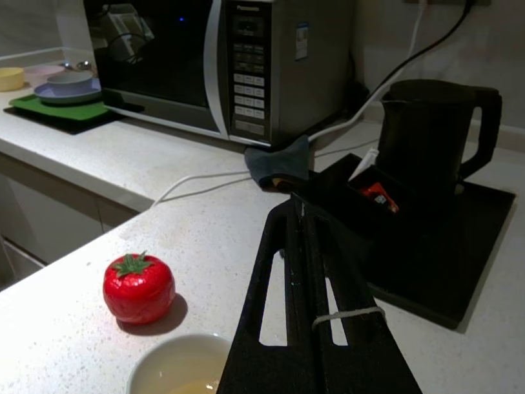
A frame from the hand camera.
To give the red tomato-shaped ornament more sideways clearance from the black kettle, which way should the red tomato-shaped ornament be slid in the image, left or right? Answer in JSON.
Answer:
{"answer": "left"}
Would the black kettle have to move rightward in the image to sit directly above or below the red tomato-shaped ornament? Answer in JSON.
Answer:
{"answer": "no"}
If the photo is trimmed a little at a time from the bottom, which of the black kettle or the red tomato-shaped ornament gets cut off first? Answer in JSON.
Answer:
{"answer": "the red tomato-shaped ornament"}
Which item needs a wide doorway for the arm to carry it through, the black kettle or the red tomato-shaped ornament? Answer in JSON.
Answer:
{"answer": "the black kettle"}
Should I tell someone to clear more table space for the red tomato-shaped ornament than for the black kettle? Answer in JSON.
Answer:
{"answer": "no"}
